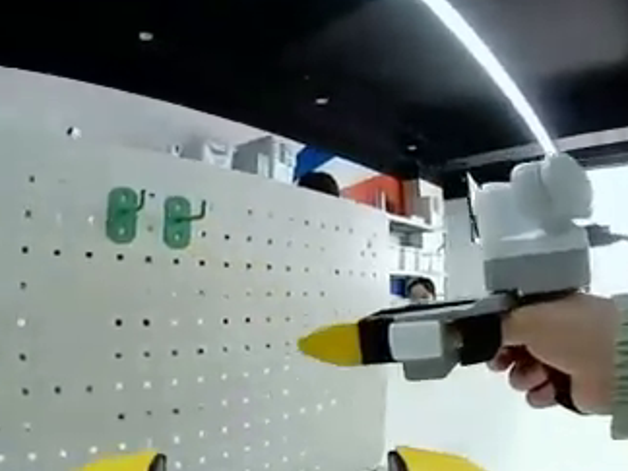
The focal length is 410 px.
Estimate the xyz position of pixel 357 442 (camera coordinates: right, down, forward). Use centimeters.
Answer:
(6.2, 26.8, 48.5)

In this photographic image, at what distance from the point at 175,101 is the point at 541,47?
3078 mm

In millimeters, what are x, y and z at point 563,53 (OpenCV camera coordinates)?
(2184, -1592, 2824)

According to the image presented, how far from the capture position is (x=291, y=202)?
1.420 ft

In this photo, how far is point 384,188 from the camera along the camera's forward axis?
4939mm

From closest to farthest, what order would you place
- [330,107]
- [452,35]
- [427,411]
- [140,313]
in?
[140,313] → [427,411] → [452,35] → [330,107]

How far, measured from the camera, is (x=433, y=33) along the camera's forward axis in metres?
2.78

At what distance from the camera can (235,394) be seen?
35.6cm

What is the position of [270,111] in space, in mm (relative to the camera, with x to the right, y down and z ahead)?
(-379, -1128, 3598)

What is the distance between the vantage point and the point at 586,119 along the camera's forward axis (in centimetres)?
392.2

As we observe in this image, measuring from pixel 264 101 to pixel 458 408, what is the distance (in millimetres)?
3140

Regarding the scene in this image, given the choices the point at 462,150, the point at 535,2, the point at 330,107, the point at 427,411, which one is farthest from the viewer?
the point at 462,150

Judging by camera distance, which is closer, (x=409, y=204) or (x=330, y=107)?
(x=330, y=107)

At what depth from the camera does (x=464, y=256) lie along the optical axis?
523.0 centimetres

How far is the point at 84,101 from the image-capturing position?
2.49m

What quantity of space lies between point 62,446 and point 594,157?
6121mm

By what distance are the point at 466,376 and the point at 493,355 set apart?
1.05 meters

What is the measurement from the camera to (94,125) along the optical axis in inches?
99.96

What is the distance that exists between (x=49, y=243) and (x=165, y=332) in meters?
0.12

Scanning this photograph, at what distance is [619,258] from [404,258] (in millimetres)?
2907

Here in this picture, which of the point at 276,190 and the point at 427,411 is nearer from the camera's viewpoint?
the point at 276,190

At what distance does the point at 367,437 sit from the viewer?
501mm
